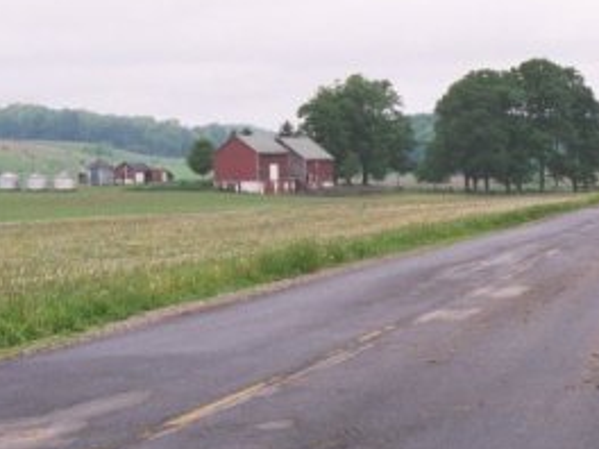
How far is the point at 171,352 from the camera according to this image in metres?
14.5

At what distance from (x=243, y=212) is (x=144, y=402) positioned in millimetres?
64892

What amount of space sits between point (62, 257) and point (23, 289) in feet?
37.5

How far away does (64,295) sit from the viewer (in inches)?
779

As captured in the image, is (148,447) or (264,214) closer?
(148,447)

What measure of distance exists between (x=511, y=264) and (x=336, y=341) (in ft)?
38.6

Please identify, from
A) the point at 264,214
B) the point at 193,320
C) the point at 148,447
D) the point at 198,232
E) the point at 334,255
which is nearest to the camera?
the point at 148,447

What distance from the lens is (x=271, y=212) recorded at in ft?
247

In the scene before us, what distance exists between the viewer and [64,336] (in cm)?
1663

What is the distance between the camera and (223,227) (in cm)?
5225

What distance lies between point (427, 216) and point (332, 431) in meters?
43.1

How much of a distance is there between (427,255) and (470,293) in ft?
31.7

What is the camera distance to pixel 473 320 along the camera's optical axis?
1649cm

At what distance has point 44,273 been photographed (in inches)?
1068

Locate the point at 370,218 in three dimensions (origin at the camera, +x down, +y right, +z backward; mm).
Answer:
(-328, 4168, -59294)

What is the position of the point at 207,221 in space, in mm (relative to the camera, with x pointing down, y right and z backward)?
(-268, -5245, -61247)

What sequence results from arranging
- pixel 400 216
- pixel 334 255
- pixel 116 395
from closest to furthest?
pixel 116 395 → pixel 334 255 → pixel 400 216

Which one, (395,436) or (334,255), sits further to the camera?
(334,255)

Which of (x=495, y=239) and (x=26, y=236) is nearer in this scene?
(x=495, y=239)

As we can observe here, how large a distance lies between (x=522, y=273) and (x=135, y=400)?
13861 millimetres

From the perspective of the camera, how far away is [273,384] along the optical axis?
11.9 metres

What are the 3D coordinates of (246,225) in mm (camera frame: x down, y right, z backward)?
(11, -2683, -54277)

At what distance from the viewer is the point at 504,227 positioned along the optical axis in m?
43.6
